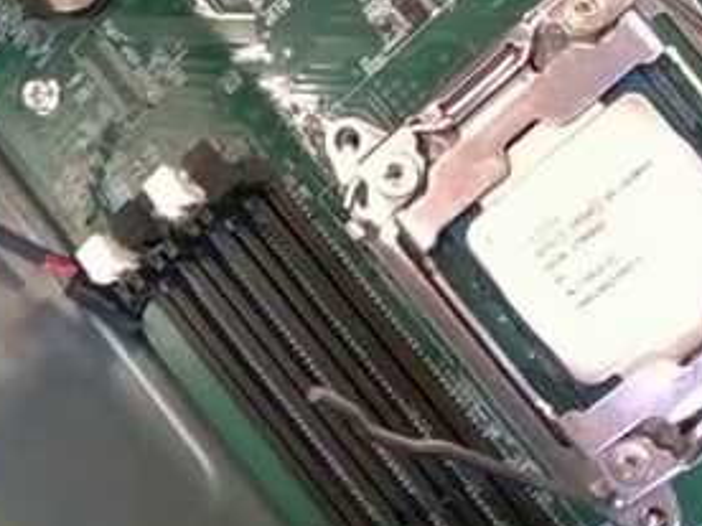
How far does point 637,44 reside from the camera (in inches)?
6.74

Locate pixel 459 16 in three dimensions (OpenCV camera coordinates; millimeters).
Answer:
(21, -47, 189)

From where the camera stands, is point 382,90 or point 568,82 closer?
point 568,82

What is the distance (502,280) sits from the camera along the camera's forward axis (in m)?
0.184

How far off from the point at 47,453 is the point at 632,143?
0.116 m

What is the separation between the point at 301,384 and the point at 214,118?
5.7 centimetres

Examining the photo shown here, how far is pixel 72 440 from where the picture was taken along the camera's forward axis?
0.614ft

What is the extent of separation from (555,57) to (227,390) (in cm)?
9.5

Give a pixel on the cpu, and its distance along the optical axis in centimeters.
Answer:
[619,260], 17.6 centimeters

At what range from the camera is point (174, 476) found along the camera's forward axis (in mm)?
202

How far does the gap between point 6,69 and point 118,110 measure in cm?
2.8

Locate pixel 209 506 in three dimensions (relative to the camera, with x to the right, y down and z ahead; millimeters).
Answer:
(-28, 49, 203)

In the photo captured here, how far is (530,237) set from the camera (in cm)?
18.1

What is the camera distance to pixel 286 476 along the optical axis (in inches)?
8.33

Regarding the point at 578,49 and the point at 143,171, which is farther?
the point at 143,171

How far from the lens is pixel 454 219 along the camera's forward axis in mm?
187

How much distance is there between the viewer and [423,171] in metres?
0.190

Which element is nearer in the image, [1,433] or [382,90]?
[1,433]
